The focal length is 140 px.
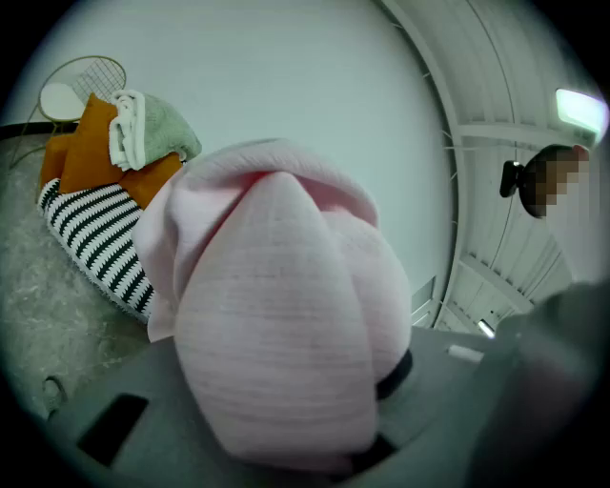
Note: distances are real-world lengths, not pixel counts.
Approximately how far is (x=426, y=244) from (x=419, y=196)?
2.465 ft

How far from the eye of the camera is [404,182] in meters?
1.106

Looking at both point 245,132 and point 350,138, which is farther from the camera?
point 350,138

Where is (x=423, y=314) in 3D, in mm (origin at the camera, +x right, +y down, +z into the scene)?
(3407, 2079, 3191)

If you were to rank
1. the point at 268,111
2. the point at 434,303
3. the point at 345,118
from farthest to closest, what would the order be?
the point at 434,303 → the point at 345,118 → the point at 268,111

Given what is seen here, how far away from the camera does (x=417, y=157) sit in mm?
1028

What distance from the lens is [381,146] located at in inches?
36.21

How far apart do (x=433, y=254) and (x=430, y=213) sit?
2.637 ft

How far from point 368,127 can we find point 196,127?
3.717 feet

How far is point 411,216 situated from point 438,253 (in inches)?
47.37

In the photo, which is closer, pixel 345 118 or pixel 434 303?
pixel 345 118

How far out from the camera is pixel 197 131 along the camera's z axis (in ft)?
1.980

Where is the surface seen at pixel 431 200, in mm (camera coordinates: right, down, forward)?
(1419, -465, 1282)

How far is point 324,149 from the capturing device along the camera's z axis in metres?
0.852

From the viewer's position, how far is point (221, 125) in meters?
0.633

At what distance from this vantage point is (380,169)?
3.287 feet

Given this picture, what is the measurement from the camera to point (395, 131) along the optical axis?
88.0 cm

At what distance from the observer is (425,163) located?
3.520 ft

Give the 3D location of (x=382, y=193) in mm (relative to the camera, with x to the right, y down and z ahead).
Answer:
(657, -407, 1101)

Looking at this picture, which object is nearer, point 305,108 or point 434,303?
point 305,108

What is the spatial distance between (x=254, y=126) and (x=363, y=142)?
0.746m

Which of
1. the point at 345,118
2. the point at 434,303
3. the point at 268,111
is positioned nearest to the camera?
the point at 268,111

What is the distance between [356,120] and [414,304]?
3701 millimetres
